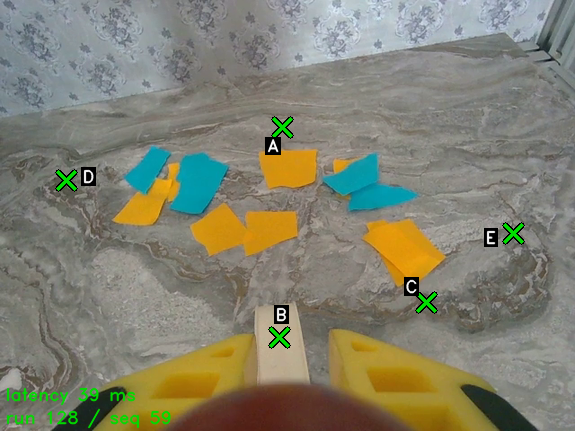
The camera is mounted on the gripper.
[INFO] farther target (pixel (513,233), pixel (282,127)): Pixel (282,127).
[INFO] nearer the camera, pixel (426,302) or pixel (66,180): Pixel (426,302).
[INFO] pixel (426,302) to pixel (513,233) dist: 0.106 metres.
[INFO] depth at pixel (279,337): 0.101 metres.
